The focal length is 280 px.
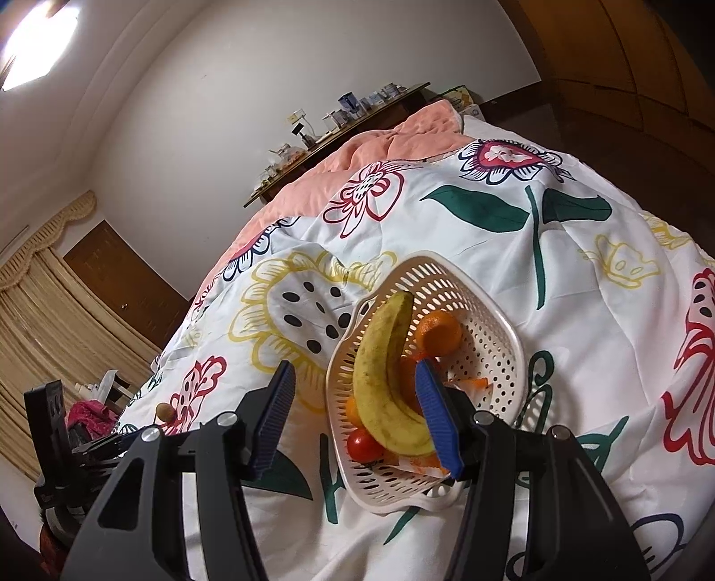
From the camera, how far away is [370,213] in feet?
1.333

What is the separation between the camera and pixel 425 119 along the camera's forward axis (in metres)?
0.995

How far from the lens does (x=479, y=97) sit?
6.857ft

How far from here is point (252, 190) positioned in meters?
2.795

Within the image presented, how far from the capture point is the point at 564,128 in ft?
4.558

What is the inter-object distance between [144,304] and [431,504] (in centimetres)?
417.4

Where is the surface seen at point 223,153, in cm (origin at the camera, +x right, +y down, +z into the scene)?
(-145.0, -155.0, 247.0)

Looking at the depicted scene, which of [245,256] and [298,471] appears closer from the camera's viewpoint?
[298,471]

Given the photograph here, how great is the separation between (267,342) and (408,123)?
1.195 m

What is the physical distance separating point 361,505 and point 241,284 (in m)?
0.317

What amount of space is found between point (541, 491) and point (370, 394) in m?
0.133

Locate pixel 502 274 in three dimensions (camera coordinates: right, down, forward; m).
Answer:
(0.126, -0.017, 0.212)

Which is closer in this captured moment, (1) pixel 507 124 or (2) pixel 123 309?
(1) pixel 507 124

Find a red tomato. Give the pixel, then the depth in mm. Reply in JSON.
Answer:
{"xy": [363, 445], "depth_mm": 188}

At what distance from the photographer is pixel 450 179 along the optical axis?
1.113 ft

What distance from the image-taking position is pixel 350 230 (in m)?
0.429

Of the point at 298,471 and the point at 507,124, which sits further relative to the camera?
the point at 507,124

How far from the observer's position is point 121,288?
2.730 meters
